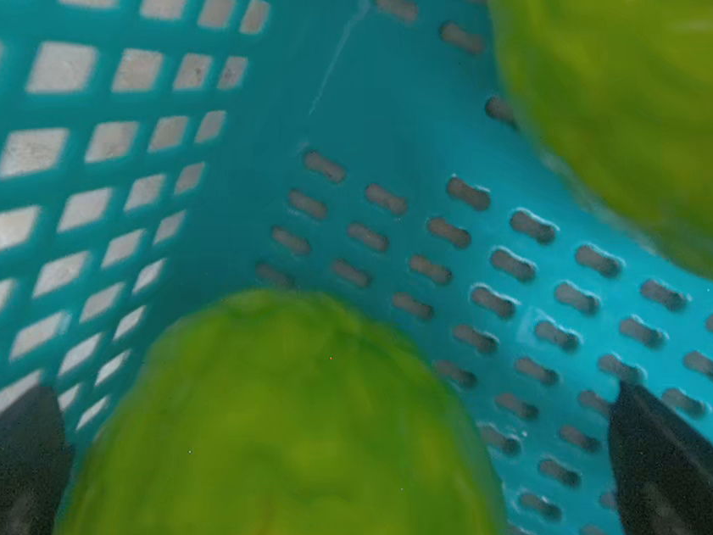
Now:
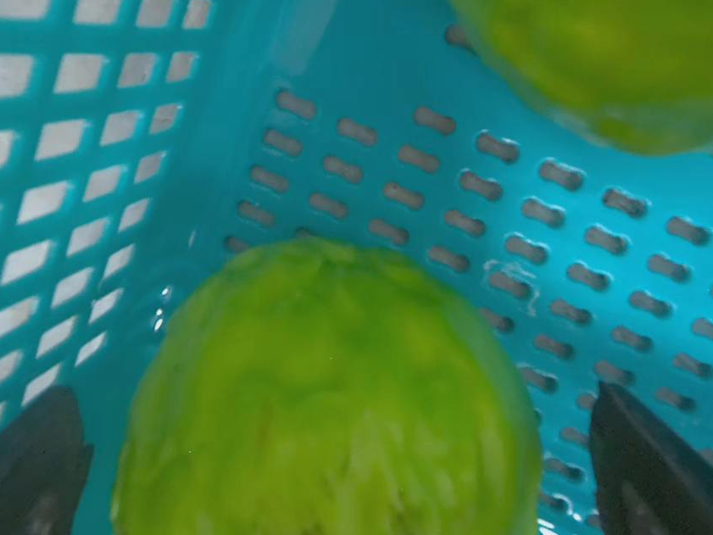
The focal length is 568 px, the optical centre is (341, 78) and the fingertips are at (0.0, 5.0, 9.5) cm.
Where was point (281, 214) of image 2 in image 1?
[299, 279]
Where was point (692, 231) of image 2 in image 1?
out of view
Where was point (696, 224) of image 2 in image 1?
out of view
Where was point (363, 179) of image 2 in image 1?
[389, 249]
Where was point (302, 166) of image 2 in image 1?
[326, 231]
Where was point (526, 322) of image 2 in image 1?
[550, 410]
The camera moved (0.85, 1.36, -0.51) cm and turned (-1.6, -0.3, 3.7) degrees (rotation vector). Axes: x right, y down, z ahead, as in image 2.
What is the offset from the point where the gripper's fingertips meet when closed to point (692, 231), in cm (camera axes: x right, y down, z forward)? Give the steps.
Match in image 1: out of view, so can't triangulate
Depth ≈ 12.4 cm
Right of the camera ≈ 7.7 cm
Down from the camera ≈ 3.1 cm
From the fingertips = (right, down, depth) - fingertips = (7.7, 3.1, 12.4) - (0.0, 5.0, 9.5) = (7.7, -1.9, 2.9) cm
Between the fingers? no
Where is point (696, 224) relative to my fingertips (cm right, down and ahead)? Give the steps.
Match in image 1: out of view, so can't triangulate
Depth ≈ 12.4 cm
Right of the camera ≈ 7.8 cm
Down from the camera ≈ 3.0 cm
From the fingertips = (right, down, depth) - fingertips = (7.8, 3.0, 12.4) - (0.0, 5.0, 9.5) = (7.8, -2.0, 2.9) cm
Between the fingers? no
